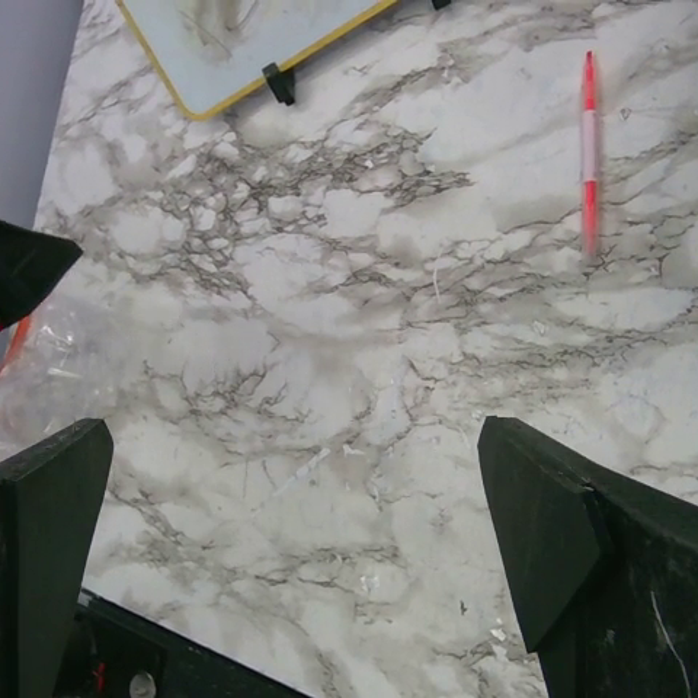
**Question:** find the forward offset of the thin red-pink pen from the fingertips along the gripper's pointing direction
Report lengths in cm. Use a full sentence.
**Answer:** Along the gripper's pointing direction, the thin red-pink pen lies ahead of the fingertips by 31 centimetres.

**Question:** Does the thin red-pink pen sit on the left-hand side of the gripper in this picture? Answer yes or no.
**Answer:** No

